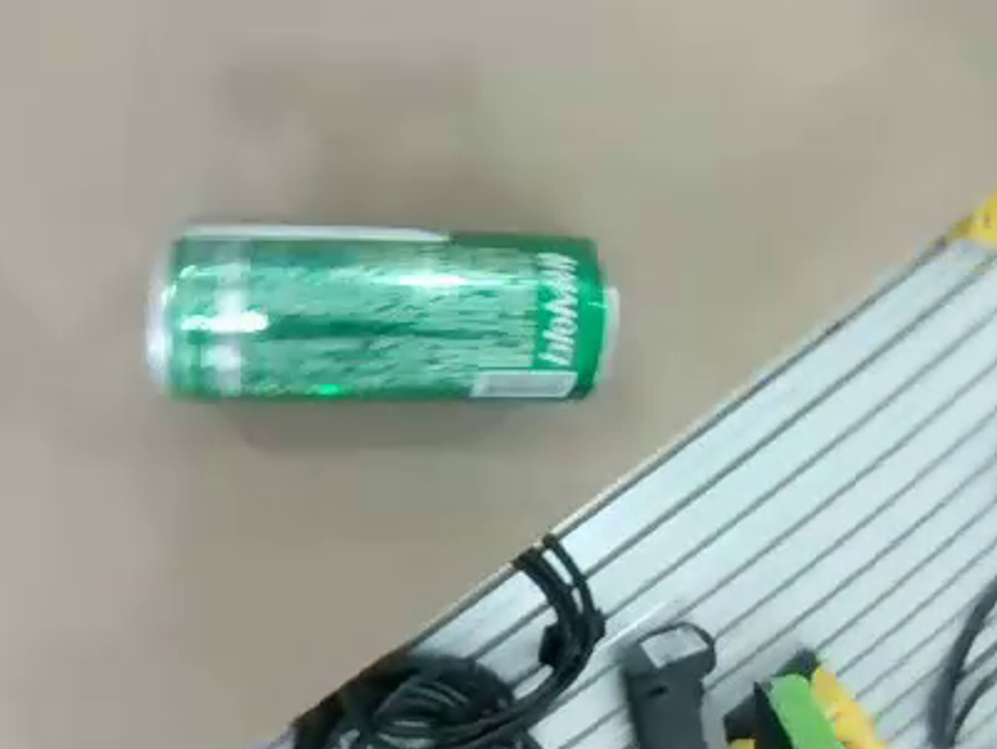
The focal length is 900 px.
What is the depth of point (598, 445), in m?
0.318
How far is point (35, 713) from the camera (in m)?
0.298
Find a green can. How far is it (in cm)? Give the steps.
Position in the image: (261, 311)
Edges: (381, 229), (381, 398)
Size in the image = 398 - 229 = 169 px
Real size ≈ 4.7 cm
Distance = focal length × real size / size in the image = 900 × 4.7 / 169 = 25.0 cm
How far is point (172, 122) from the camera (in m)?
0.251
